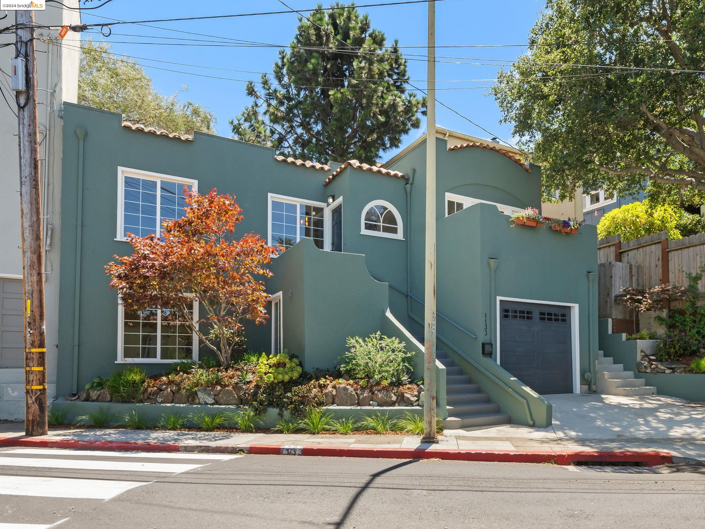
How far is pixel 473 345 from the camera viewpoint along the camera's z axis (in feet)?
41.2

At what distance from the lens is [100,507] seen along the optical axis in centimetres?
554

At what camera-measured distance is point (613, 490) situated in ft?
21.0

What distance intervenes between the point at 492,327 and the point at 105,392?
836cm

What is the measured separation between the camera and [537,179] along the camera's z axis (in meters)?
17.4

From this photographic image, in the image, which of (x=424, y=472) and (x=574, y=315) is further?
(x=574, y=315)

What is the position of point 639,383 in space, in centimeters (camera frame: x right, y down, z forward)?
(714, 297, 1408)

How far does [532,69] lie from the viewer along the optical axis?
15719 millimetres

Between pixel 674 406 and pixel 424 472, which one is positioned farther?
pixel 674 406

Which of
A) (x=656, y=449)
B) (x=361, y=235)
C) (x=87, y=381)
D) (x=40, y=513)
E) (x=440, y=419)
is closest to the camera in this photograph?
(x=40, y=513)

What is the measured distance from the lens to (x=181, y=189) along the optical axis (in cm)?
1409

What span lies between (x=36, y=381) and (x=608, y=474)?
30.7 ft

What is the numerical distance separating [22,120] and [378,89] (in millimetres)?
16517

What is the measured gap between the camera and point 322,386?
1103 cm

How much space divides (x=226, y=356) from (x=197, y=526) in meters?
7.35

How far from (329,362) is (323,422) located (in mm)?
1789

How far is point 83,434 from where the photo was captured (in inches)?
406

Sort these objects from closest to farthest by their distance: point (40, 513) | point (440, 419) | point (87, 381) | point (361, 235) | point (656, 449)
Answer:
1. point (40, 513)
2. point (656, 449)
3. point (440, 419)
4. point (87, 381)
5. point (361, 235)

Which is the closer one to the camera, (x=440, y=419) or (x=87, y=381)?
(x=440, y=419)

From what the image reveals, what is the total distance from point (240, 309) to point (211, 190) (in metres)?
3.07

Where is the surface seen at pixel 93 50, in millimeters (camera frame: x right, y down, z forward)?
(-11784, -9748, 25750)

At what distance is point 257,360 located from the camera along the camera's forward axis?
40.2ft

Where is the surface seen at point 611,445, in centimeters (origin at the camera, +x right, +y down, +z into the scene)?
(416, 291, 909)
